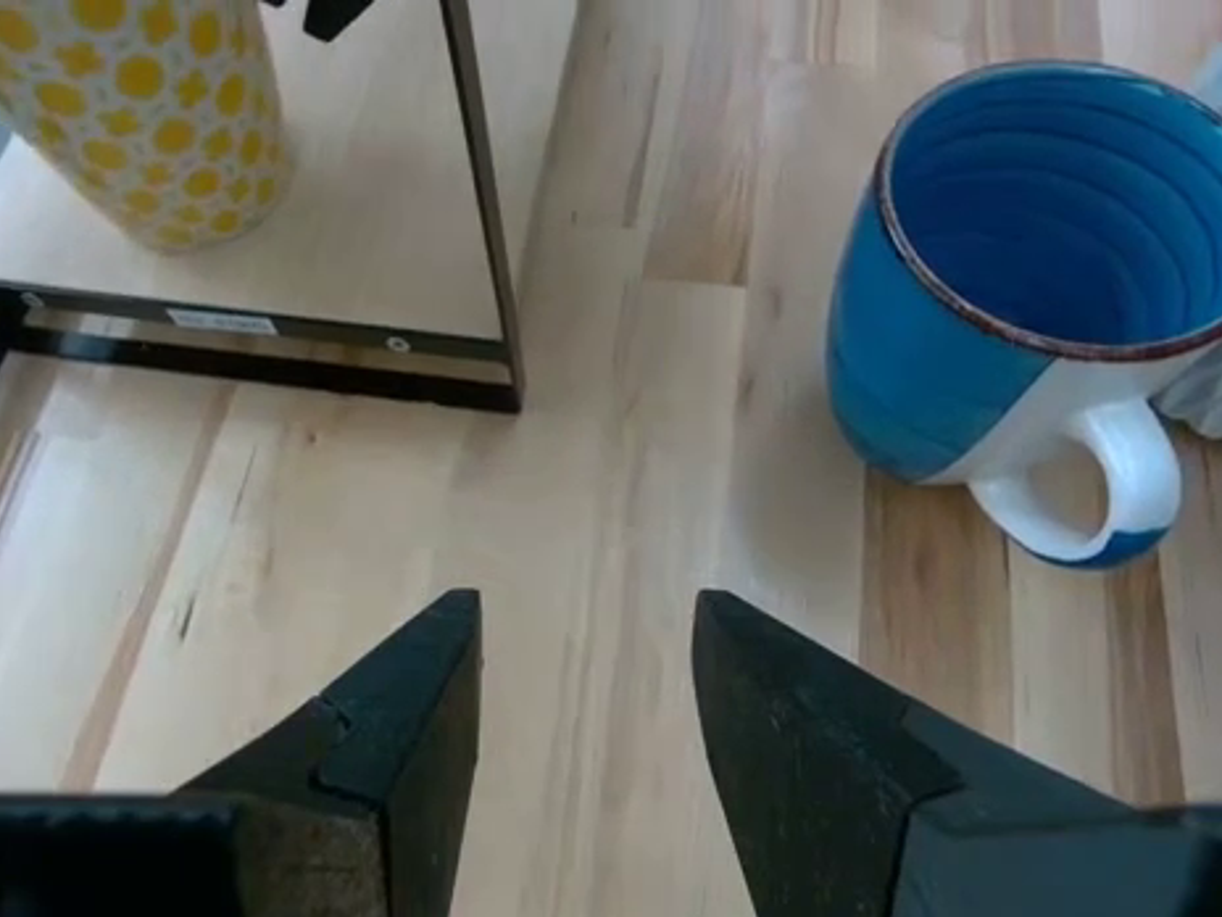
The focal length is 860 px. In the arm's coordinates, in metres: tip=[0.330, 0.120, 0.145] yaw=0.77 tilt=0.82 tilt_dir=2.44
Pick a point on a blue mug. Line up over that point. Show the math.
Blue mug: pixel (1057, 254)
Going straight down, the gripper lands at: (619, 785)
Error right in the image ≈ 0.133 m
Error up in the image ≈ 0.134 m
Image right, in the arm's axes = (cos(yaw), sin(yaw)) = (cos(0.77), sin(0.77)) = (0.718, 0.696)
Image up, in the arm's axes = (-sin(yaw), cos(yaw)) = (-0.696, 0.718)
Move = error right * image right + error up * image up = 0.133 * (0.718, 0.696) + 0.134 * (-0.696, 0.718) = (0.002, 0.189) m
New position = tip + move = (0.330, 0.120) + (0.002, 0.189) = (0.332, 0.309) m
Length of the move = sqrt(0.002^2 + 0.189^2) = 0.189 m
Lined up before the move (within 0.02 m)? 0.189 >= 0.02, so no
